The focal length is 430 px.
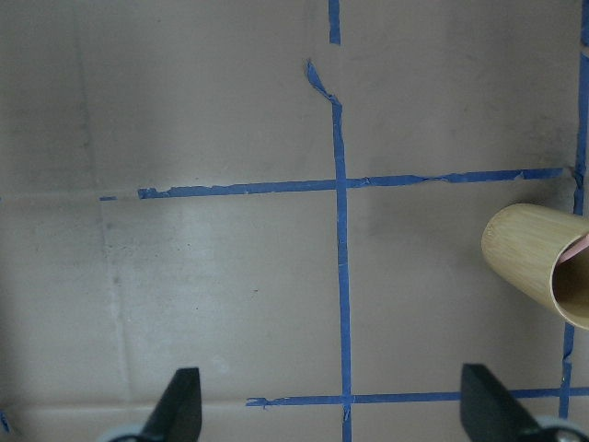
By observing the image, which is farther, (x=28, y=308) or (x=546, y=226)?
(x=28, y=308)

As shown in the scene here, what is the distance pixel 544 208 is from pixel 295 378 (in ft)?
0.994

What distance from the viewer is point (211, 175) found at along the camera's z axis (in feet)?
1.417

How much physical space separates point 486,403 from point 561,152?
0.372 metres

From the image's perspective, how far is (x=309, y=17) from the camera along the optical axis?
0.403m

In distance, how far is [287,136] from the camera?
16.64 inches

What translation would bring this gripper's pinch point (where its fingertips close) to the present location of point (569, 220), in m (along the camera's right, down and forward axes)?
(0.200, -0.058, 0.172)

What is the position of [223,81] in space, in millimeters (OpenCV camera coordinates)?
(-75, -134, 416)

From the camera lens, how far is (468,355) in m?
0.455

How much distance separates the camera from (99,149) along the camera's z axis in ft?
1.415

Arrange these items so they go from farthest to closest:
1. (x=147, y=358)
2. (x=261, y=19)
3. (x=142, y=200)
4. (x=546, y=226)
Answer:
(x=147, y=358), (x=142, y=200), (x=261, y=19), (x=546, y=226)

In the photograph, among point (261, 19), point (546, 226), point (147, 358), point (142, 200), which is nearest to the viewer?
point (546, 226)

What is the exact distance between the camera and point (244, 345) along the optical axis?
0.462m

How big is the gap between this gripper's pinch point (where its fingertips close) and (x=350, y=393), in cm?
33.8

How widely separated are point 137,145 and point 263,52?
157 millimetres

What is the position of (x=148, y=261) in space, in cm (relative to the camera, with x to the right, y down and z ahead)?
(-16.0, 4.6, 45.0)

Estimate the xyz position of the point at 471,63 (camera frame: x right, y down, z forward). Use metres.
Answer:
(0.164, -0.148, 0.405)

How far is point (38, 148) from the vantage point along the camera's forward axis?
0.434 m

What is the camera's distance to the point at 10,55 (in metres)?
0.418

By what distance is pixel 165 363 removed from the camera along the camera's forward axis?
0.469 meters

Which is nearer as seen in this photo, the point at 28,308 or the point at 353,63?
the point at 353,63

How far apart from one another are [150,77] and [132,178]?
101 millimetres

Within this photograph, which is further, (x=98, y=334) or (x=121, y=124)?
(x=98, y=334)

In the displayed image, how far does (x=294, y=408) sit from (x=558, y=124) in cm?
40.1

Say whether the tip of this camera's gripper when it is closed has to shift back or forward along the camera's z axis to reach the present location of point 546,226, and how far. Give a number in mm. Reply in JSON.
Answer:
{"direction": "forward", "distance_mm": 180}

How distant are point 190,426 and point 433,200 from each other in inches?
13.80

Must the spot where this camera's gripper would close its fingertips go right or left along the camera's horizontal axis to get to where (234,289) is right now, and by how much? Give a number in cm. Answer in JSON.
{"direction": "left", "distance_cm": 8.1}
